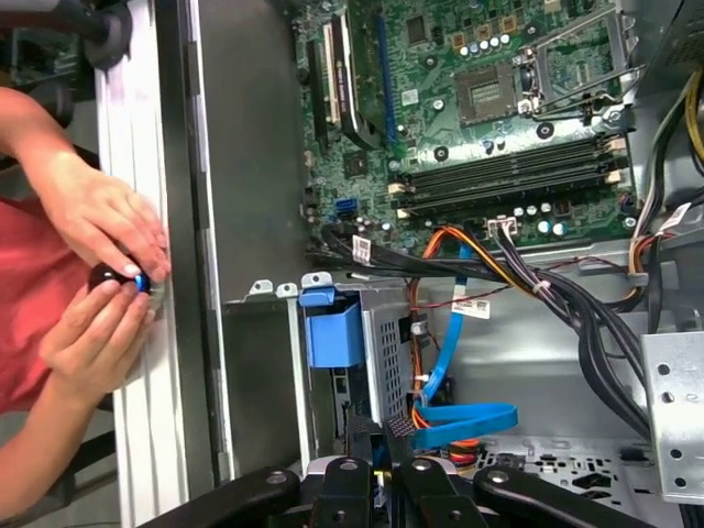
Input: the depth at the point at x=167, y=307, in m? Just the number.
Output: 0.483
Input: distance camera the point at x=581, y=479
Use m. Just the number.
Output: 0.269
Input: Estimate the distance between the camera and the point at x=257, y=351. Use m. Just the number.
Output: 0.296
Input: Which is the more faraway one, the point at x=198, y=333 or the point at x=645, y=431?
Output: point at x=198, y=333
